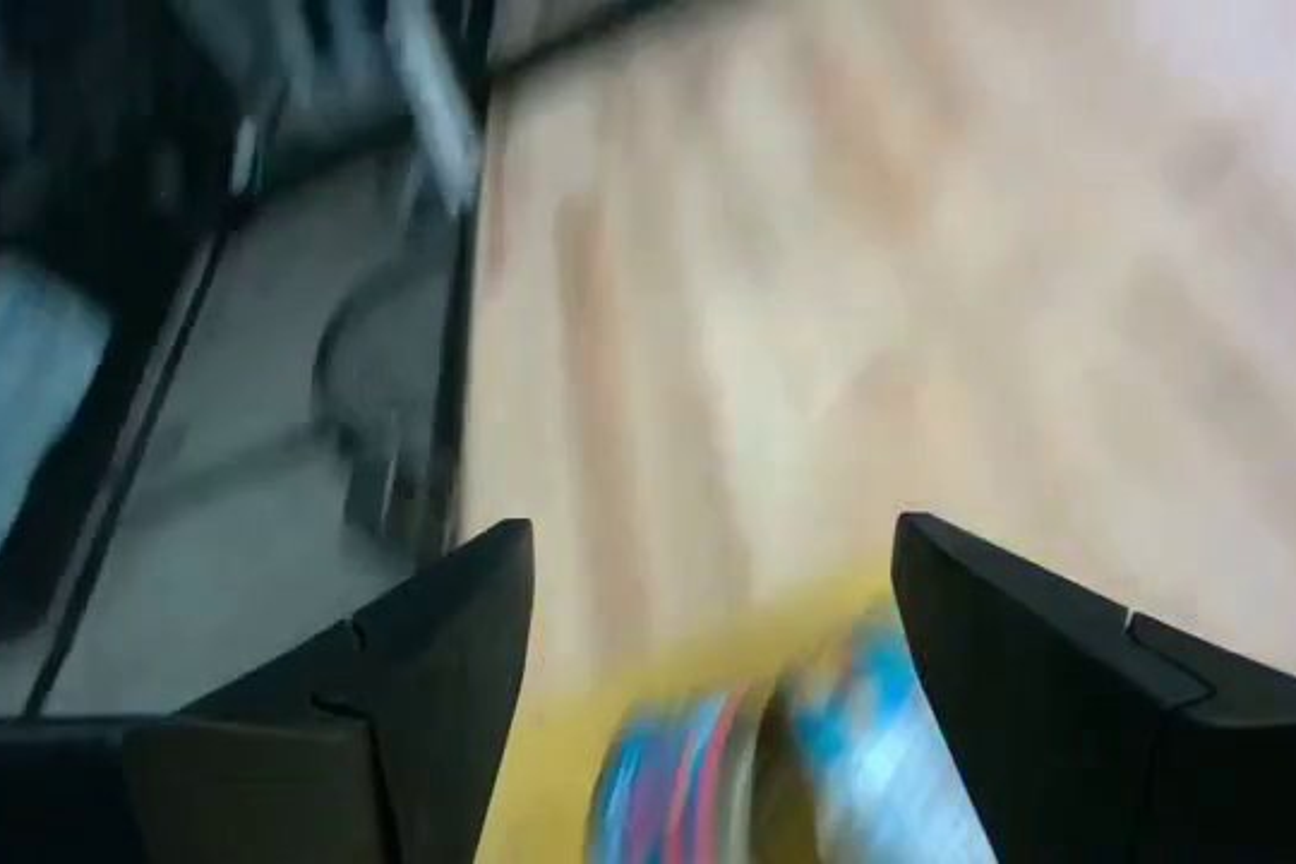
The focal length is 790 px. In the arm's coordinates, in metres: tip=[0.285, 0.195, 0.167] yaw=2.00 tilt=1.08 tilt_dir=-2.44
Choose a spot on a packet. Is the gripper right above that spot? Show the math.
Packet: pixel (891, 764)
Spot straight below the gripper: (894, 738)
Gap right in the image ≈ -0.002 m
Gap up in the image ≈ -0.005 m
Image right, in the arm's axes = (cos(yaw), sin(yaw)) = (cos(2.00), sin(2.00)) = (-0.416, 0.909)
Image up, in the arm's axes = (-sin(yaw), cos(yaw)) = (-0.909, -0.416)
Move = gap right · image right + gap up · image up = -0.002 · (-0.416, 0.909) + (-0.005) · (-0.909, -0.416) = (0.005, 0.000) m
Goal = tip + move = (0.285, 0.195) + (0.005, 0.000) = (0.290, 0.195) m
Distance to move = √(0.005² + 0.000²) = 0.005 m
Lined up (within 0.02 m)? 0.005 < 0.02, so yes
